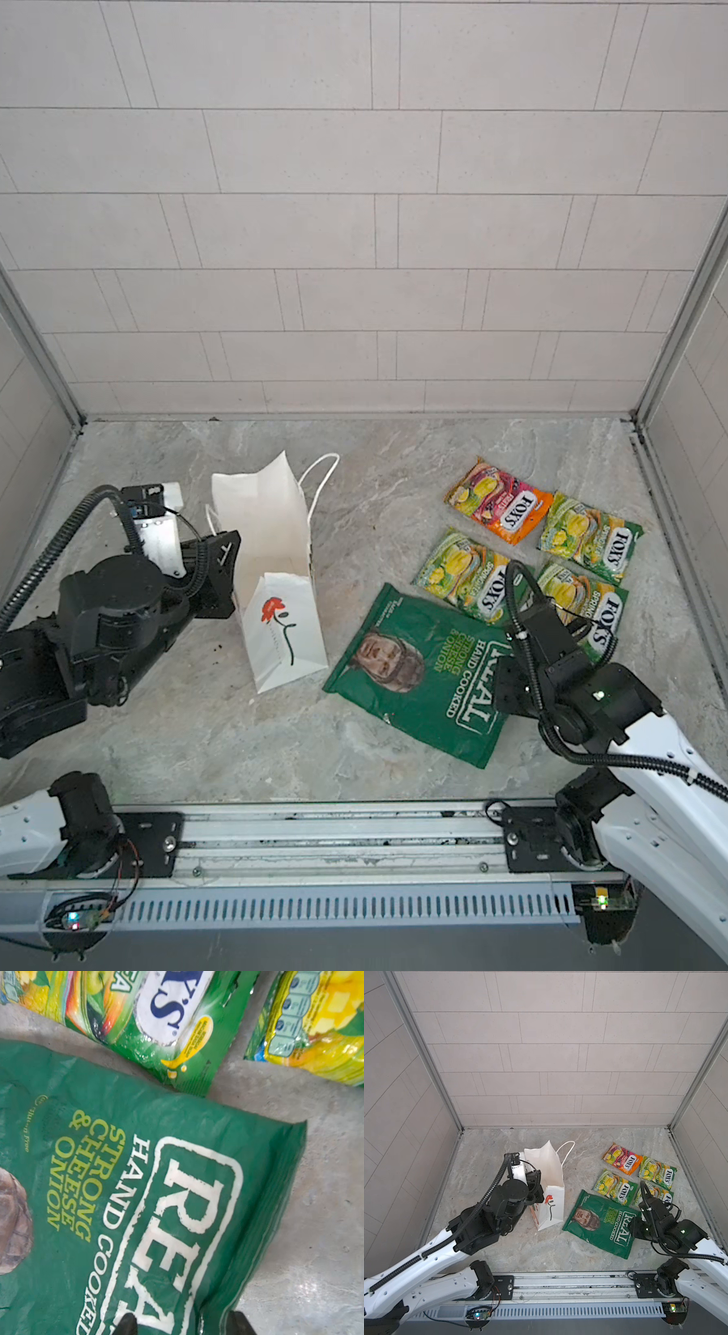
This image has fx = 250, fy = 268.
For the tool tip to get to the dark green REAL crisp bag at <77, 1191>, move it 59 mm to the left, 19 mm up and 67 mm forward.
